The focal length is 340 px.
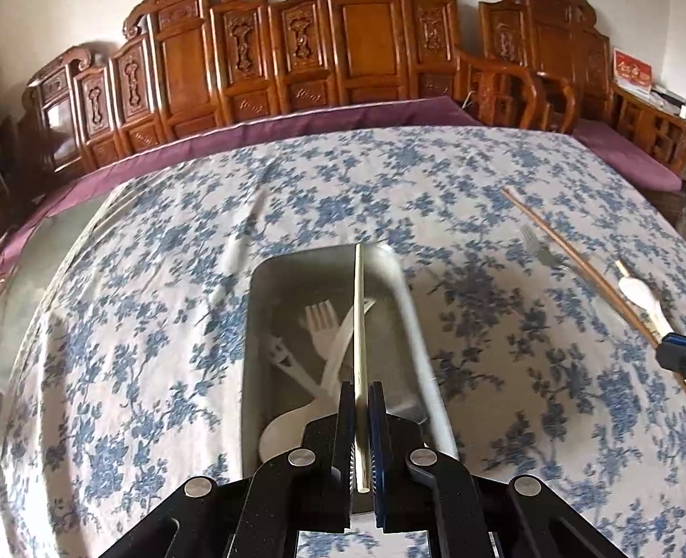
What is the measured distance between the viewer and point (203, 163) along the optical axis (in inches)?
23.69

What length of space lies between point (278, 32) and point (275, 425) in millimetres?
1289

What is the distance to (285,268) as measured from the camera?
0.945 feet

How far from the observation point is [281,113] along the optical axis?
3.767 feet

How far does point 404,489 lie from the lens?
6.4 cm

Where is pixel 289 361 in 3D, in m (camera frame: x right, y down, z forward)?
(-0.042, 0.063, 0.251)

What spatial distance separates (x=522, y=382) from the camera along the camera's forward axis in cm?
23.4

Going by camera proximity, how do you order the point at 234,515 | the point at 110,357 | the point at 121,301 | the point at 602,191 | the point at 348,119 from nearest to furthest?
the point at 234,515, the point at 110,357, the point at 121,301, the point at 602,191, the point at 348,119

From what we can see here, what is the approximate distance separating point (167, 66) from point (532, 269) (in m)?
1.405

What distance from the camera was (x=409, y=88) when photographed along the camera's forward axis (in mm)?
1109

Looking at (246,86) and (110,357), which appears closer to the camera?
(110,357)

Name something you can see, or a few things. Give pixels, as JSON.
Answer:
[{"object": "thin pale chopstick", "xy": [360, 331]}]

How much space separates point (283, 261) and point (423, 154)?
1.193ft

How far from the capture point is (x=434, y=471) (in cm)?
6.5

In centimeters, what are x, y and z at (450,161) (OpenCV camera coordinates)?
(17.2, -19.5, 50.5)

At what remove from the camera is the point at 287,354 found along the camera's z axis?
25.4 cm

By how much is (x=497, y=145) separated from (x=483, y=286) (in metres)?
0.393

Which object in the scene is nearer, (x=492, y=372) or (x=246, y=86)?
(x=492, y=372)
